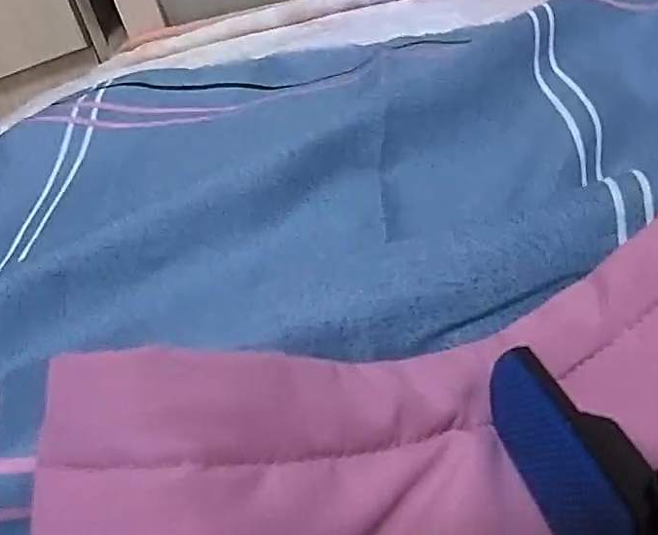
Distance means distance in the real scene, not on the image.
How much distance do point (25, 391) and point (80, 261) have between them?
65 millimetres

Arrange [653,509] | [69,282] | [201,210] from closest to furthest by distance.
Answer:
[653,509] < [69,282] < [201,210]

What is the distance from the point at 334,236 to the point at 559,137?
0.329 feet

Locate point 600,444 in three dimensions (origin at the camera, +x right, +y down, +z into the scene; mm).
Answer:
(44, 29, 87)

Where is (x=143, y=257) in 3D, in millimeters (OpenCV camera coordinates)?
(-68, -3, 214)

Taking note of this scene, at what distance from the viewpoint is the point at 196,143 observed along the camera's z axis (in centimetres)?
28.6

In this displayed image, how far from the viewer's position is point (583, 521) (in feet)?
0.273

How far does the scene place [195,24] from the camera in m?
0.608

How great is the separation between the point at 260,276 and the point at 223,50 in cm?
33.5

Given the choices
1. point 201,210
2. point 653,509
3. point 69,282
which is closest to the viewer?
point 653,509

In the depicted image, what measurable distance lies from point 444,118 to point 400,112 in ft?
0.071

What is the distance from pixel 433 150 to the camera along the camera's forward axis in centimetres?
23.7

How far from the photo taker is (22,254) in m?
0.241

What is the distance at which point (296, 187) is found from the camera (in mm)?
235

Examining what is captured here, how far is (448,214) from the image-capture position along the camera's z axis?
206 millimetres

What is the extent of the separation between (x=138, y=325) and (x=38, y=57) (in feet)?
2.345

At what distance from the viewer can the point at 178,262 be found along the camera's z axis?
8.22 inches

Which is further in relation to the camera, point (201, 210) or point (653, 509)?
point (201, 210)

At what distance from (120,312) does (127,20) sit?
0.562 metres

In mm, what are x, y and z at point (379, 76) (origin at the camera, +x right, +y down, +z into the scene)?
(27, -97, 297)

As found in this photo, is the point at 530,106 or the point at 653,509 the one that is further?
the point at 530,106

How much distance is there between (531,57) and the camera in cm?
27.0
